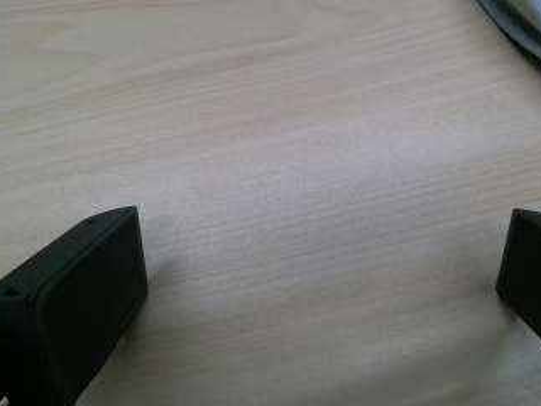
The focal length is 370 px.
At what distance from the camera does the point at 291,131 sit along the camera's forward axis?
120 millimetres

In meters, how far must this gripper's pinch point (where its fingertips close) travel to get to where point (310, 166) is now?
0.019

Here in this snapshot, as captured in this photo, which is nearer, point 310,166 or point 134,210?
point 134,210

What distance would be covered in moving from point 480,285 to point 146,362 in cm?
8.9

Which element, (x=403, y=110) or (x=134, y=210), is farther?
(x=403, y=110)

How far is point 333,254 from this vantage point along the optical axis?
101 millimetres

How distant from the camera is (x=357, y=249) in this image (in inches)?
4.00

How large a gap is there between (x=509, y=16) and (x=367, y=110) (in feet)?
0.237

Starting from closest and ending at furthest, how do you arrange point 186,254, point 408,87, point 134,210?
point 134,210 < point 186,254 < point 408,87

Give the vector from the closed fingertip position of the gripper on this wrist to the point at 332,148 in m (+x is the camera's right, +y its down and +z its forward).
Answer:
(0.005, -0.025, 0.003)

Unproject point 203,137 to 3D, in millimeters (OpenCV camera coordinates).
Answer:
(-22, -21, 120)

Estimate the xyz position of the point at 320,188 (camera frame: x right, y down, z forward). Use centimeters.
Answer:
(1.5, -0.4, 11.0)

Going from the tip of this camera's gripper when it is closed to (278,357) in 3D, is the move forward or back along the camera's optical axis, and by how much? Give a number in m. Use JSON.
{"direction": "back", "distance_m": 0.022}

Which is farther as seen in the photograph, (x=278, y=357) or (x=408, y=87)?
(x=408, y=87)

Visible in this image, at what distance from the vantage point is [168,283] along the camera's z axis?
0.100 meters

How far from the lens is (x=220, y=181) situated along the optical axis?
113 millimetres

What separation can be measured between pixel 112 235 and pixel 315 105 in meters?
0.079

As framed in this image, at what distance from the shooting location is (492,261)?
0.322 ft

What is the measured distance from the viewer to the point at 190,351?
93 millimetres

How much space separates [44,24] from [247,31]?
8.0 centimetres

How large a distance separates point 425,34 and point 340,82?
0.041 metres

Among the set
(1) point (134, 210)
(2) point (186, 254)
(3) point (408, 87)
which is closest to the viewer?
(1) point (134, 210)

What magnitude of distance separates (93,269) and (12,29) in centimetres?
13.1

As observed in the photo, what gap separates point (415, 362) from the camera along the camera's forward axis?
89 mm

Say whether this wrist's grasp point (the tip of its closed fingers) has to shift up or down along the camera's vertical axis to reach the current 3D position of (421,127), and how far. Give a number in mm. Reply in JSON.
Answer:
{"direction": "up", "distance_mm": 32}

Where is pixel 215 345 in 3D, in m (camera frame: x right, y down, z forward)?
(-0.014, 0.036, 0.093)

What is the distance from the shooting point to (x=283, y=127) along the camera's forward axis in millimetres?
120
